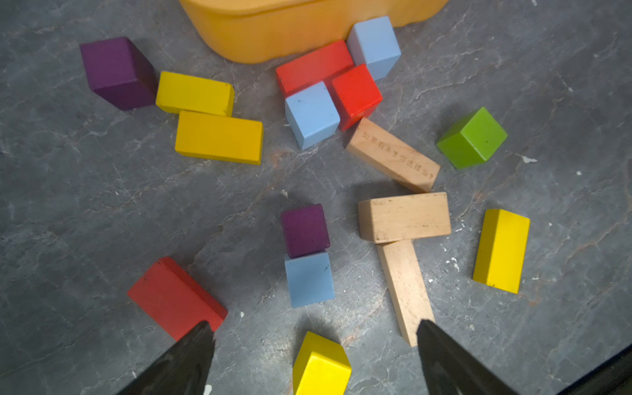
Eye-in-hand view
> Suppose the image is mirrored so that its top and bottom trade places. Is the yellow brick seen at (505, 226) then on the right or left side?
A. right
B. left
A
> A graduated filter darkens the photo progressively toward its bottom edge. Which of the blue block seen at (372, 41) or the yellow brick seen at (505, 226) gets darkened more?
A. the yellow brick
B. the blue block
A
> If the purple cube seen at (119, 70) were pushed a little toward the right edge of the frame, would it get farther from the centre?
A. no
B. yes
A
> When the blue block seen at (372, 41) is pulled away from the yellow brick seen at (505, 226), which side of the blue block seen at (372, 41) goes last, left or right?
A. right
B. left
A
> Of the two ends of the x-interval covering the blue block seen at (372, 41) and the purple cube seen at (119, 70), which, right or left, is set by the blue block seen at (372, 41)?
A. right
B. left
A
